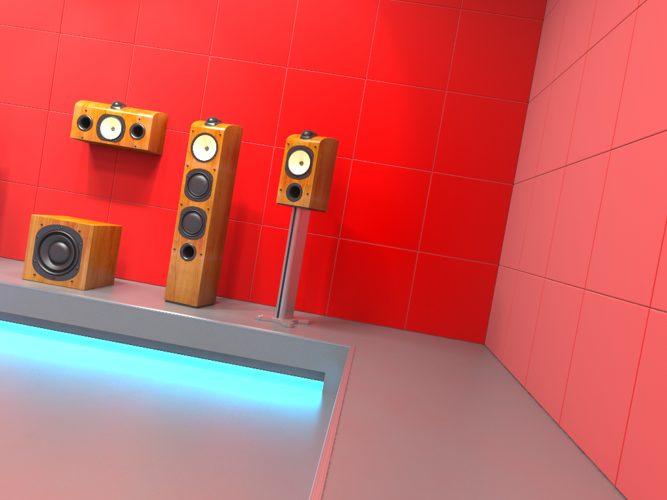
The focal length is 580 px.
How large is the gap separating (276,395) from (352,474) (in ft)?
4.45

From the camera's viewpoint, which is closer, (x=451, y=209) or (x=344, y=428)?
(x=344, y=428)

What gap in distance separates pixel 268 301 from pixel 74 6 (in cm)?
227

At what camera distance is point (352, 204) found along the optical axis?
361 centimetres

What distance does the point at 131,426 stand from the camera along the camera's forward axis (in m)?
2.06

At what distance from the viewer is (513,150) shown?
3.52 meters

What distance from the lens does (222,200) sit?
323 centimetres

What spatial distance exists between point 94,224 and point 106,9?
1.52 m

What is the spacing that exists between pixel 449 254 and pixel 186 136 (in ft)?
5.98

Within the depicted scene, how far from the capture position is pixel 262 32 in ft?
11.9

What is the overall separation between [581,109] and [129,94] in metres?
2.71

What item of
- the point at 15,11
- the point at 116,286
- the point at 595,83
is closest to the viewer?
the point at 595,83

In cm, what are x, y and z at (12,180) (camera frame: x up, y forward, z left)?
(45, 379, 211)

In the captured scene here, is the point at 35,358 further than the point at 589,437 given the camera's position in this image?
Yes

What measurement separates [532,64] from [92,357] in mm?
2970

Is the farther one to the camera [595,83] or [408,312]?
[408,312]

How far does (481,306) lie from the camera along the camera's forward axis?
356 cm

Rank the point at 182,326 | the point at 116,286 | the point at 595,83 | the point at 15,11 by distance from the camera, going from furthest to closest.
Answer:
the point at 15,11
the point at 116,286
the point at 182,326
the point at 595,83

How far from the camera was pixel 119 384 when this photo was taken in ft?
8.14

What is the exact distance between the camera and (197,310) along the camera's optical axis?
10.2 feet

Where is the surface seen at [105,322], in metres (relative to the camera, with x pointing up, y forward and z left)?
(-0.37, 2.94, 1.16)

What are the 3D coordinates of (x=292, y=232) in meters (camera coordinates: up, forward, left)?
(0.09, 3.15, 0.23)

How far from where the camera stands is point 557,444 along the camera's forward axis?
1.86m
